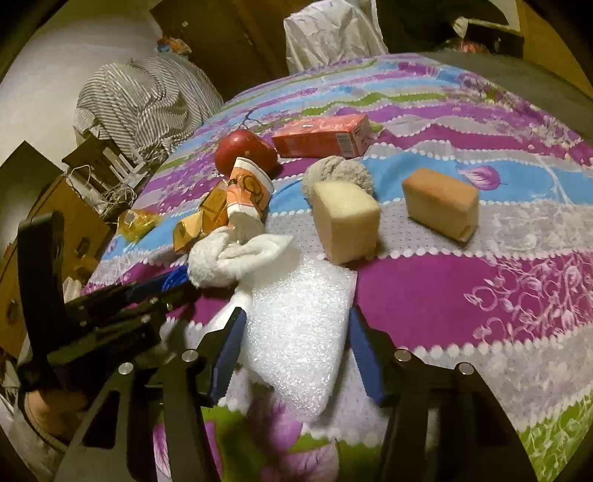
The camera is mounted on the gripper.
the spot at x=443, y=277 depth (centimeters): 11.8
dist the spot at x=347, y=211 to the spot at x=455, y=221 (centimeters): 7.2
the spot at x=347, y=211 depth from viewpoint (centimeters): 12.4
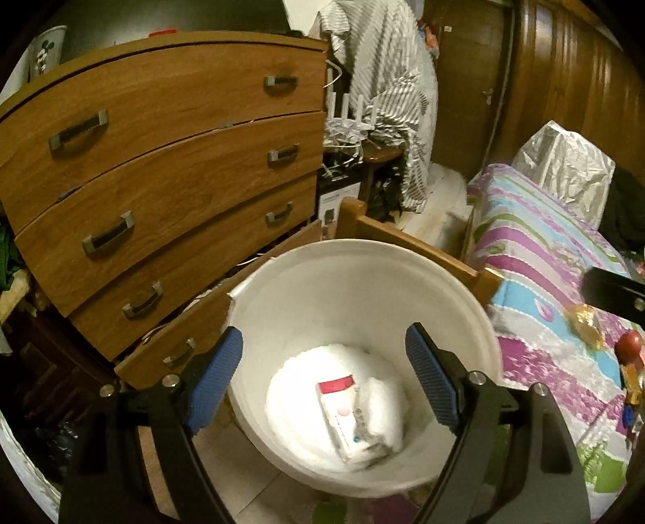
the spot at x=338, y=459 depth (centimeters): 23.6
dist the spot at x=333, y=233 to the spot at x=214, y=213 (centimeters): 57.3
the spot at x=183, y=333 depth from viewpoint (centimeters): 52.0
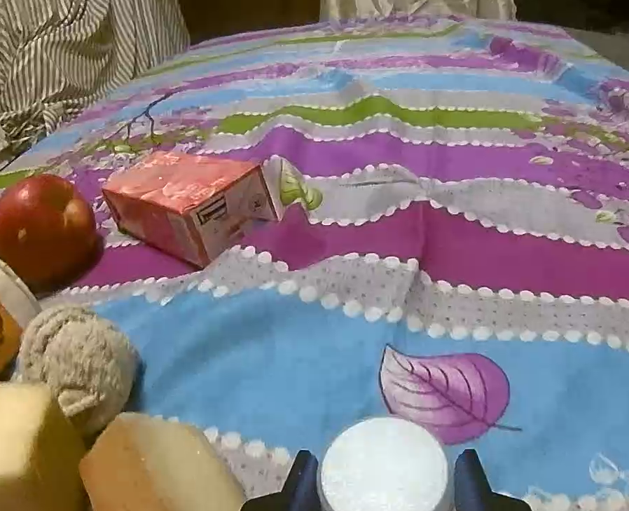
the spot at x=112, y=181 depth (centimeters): 26.0
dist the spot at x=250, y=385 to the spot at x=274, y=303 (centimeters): 3.7
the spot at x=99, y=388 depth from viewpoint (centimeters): 12.9
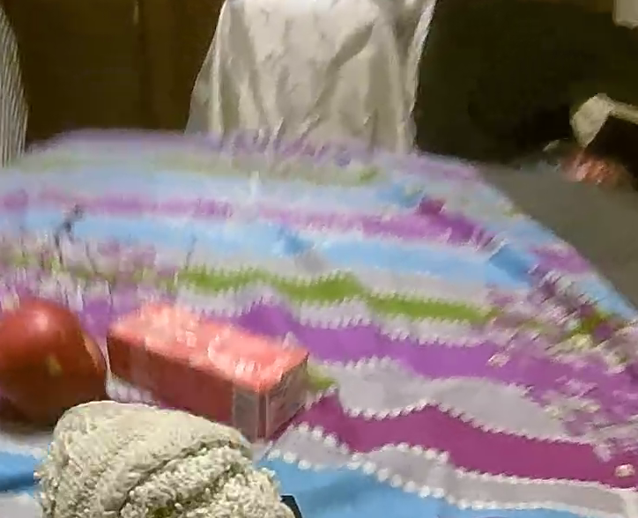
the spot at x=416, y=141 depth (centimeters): 156.2
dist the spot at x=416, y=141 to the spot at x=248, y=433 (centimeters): 140.4
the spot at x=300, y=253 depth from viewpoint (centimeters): 52.7
